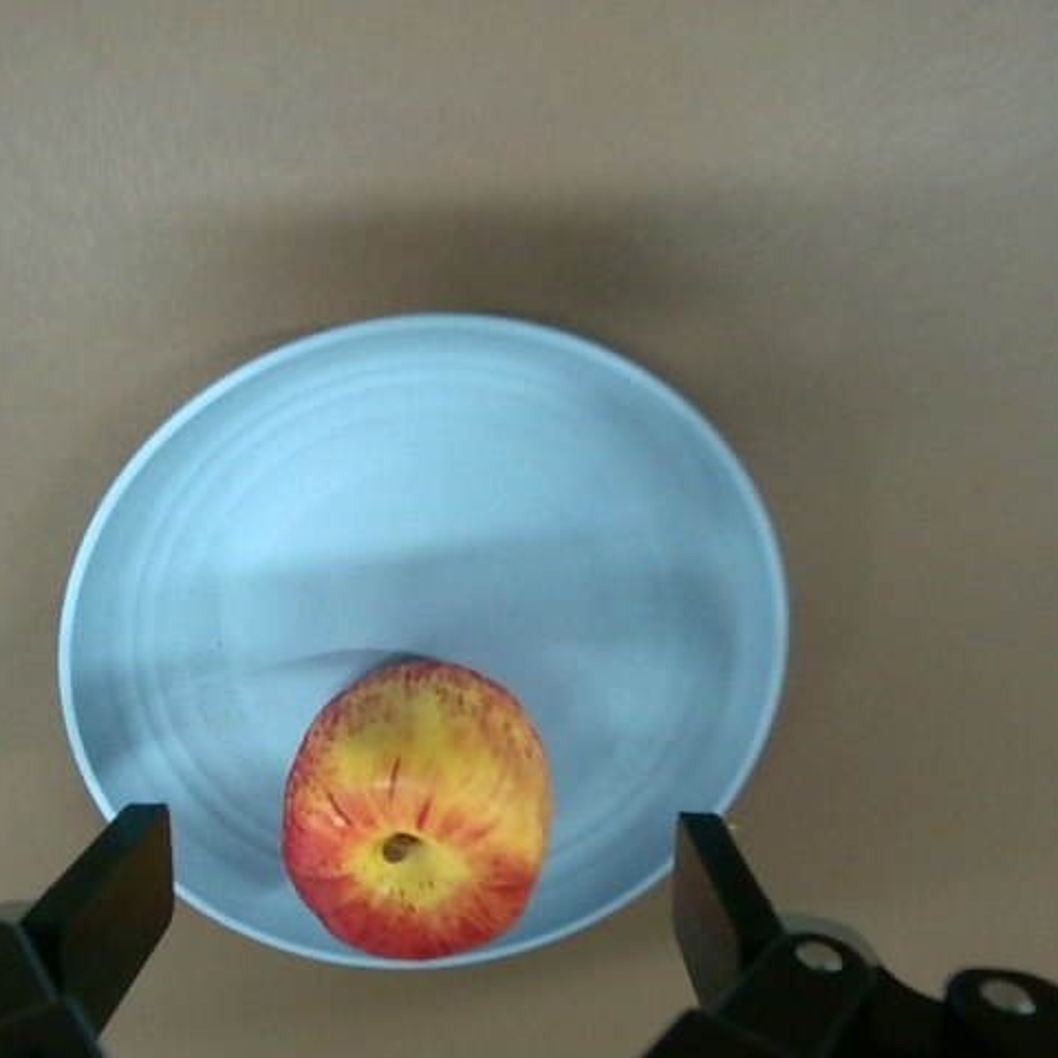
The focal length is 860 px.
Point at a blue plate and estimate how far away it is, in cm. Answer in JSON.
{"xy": [483, 494], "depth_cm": 24.2}
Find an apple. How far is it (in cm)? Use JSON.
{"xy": [415, 827], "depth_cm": 20.6}
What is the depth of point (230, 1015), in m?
0.298
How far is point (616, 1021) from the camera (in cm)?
32.2
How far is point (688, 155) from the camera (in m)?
0.224
